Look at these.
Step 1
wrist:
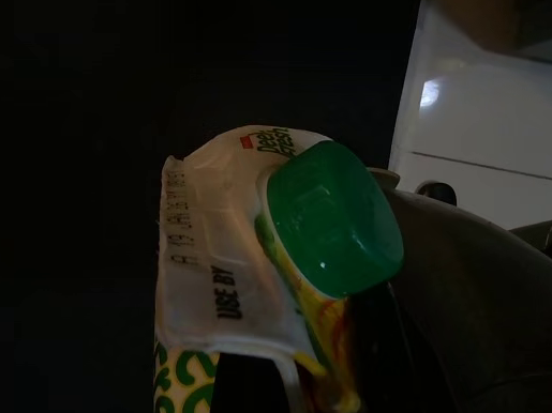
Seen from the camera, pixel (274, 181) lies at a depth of 76 mm.
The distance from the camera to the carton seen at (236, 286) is 67 mm.
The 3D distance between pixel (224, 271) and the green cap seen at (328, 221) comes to 18 mm.
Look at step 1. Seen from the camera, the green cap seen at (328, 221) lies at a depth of 67 mm.
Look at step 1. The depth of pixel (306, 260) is 69 mm.
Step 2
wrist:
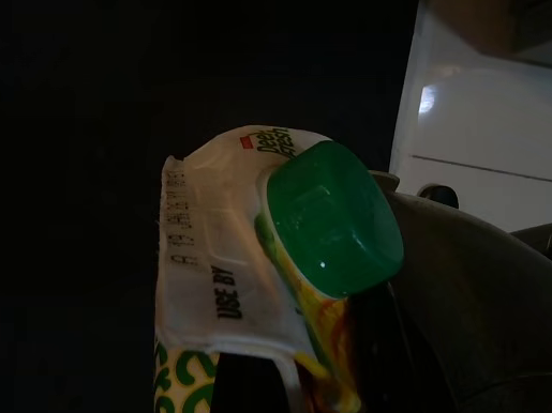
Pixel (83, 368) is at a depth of 455 mm.
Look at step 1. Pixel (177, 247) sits 71 mm from the camera.
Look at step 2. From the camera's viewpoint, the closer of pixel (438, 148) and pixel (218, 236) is pixel (218, 236).
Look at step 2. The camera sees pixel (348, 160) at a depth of 74 mm.
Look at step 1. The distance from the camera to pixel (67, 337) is 452 mm.
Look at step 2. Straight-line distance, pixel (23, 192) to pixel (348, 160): 445 mm.
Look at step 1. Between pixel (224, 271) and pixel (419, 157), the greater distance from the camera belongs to pixel (419, 157).
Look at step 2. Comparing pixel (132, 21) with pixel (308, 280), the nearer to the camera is pixel (308, 280).
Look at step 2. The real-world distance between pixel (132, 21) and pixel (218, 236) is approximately 427 mm.
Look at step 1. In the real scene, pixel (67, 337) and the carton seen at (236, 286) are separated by 454 mm, point to point.
